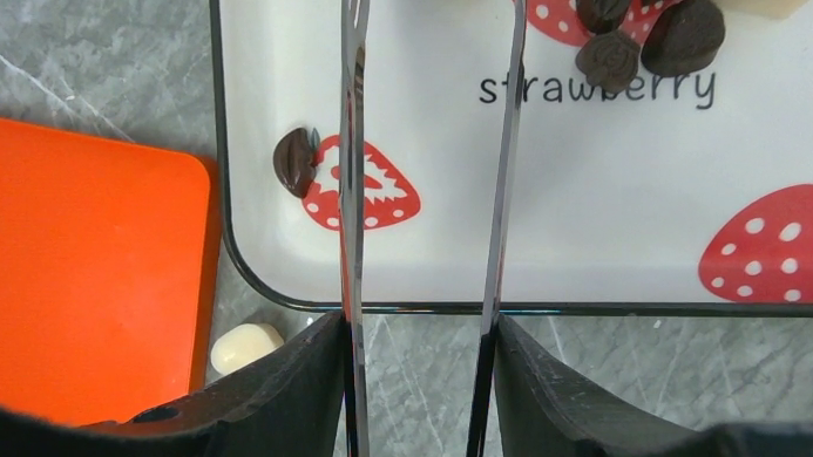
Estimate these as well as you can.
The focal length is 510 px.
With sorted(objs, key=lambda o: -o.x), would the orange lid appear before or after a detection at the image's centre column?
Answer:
After
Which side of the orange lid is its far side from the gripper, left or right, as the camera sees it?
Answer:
Left
